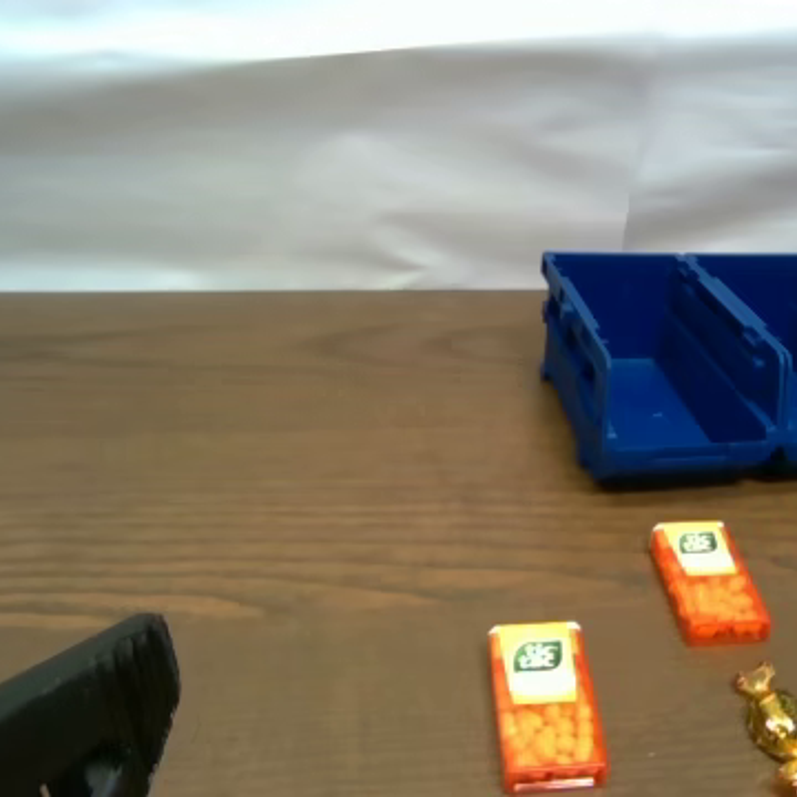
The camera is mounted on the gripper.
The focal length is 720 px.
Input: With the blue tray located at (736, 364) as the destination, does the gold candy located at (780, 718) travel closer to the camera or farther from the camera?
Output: farther
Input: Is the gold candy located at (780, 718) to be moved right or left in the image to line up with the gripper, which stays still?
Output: left
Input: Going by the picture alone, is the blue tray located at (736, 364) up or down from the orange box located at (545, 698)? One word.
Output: up
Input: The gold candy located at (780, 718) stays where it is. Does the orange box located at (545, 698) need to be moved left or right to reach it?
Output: right
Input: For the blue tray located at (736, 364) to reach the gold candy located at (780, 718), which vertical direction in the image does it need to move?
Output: down
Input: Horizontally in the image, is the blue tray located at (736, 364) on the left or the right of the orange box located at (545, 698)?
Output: right
